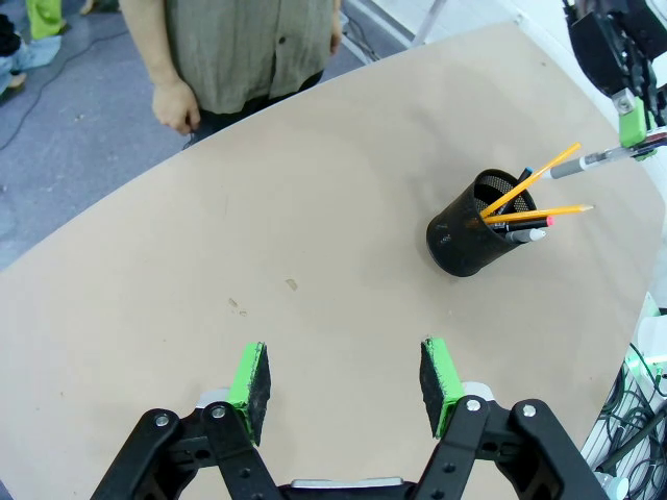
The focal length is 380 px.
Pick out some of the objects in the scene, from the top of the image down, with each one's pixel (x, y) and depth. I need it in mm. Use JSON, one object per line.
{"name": "yellow pencil", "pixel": [519, 189], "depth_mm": 340}
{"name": "yellow pencil", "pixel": [519, 216], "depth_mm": 333}
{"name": "black pen", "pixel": [547, 221], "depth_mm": 312}
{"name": "gray marker", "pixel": [524, 235], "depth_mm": 322}
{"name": "black mesh pen holder", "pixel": [459, 240], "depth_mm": 364}

